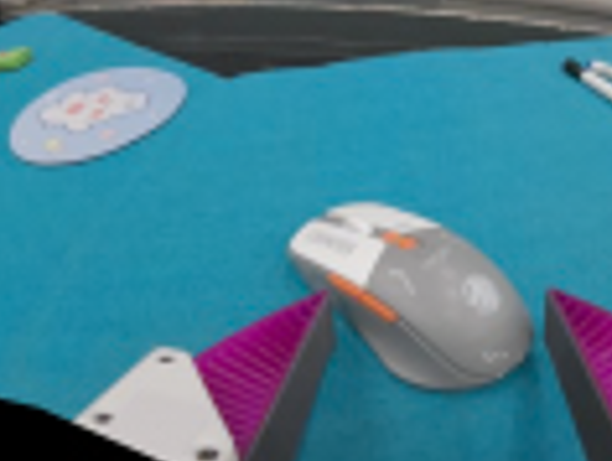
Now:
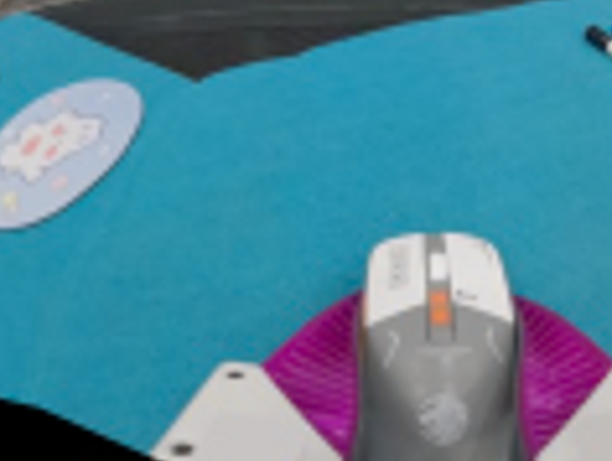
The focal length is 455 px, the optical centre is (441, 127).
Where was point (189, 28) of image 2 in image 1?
[211, 49]
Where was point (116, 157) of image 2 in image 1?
[163, 121]
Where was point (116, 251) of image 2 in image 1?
[161, 182]
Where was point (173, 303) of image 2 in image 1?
[213, 216]
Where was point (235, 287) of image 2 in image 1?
[269, 208]
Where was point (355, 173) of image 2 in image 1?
[369, 143]
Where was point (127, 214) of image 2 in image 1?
[172, 159]
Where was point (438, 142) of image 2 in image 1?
[436, 129]
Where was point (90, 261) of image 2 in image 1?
[135, 188]
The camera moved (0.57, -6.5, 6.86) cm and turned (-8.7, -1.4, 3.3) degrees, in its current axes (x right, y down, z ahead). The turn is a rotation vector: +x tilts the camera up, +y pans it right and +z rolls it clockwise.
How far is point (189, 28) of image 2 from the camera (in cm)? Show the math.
Same point in image 1: (211, 49)
Lens distortion: too large to triangulate
Estimated depth ≈ 65.8 cm
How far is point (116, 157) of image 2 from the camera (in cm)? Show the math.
Same point in image 1: (163, 121)
Lens distortion: too large to triangulate
Estimated depth ≈ 26.6 cm
